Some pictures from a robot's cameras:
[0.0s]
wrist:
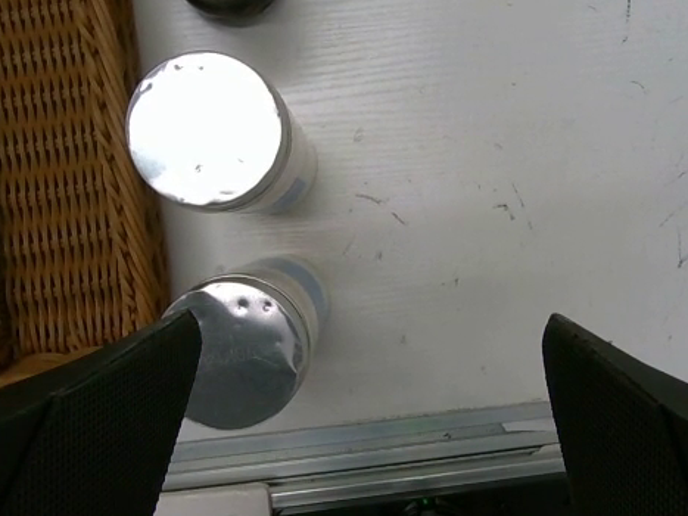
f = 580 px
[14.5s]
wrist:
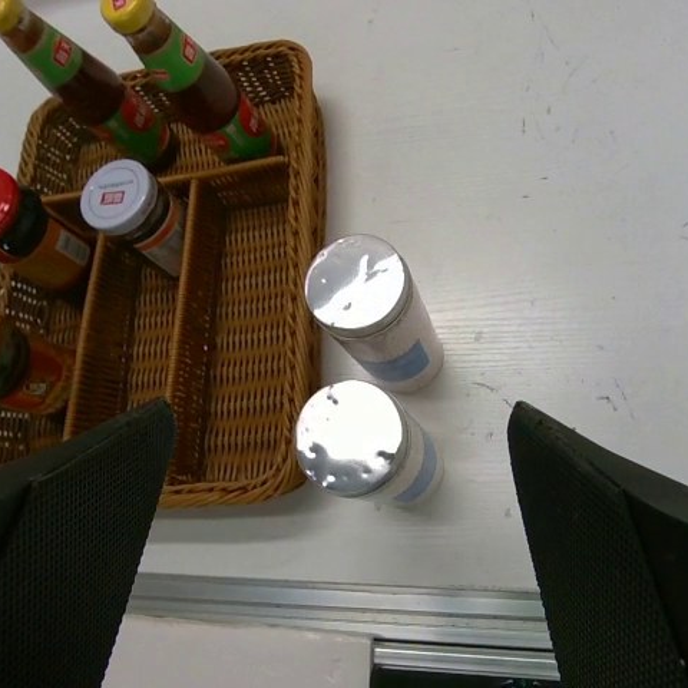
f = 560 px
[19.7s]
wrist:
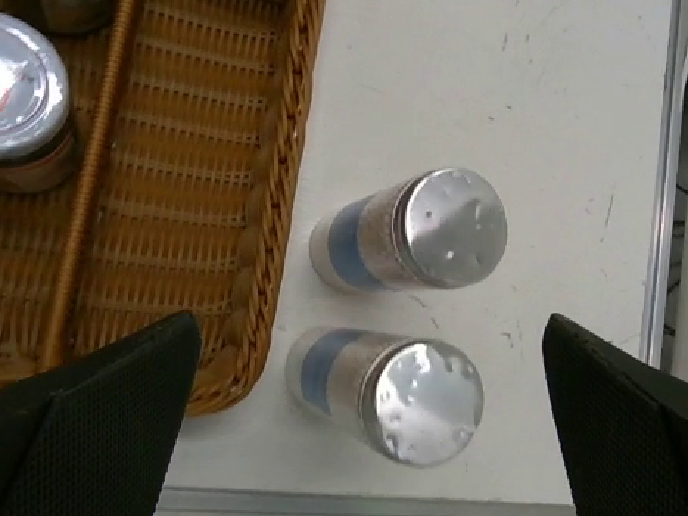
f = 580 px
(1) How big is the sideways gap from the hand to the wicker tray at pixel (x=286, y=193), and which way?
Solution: 0.056m to the left
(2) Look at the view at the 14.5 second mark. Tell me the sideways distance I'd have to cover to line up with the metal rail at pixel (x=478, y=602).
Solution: 0.084m to the right
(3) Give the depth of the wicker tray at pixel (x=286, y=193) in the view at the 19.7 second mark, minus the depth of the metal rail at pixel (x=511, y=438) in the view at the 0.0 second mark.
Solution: -0.061m
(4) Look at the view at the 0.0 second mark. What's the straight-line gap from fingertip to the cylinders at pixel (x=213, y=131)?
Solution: 0.105m
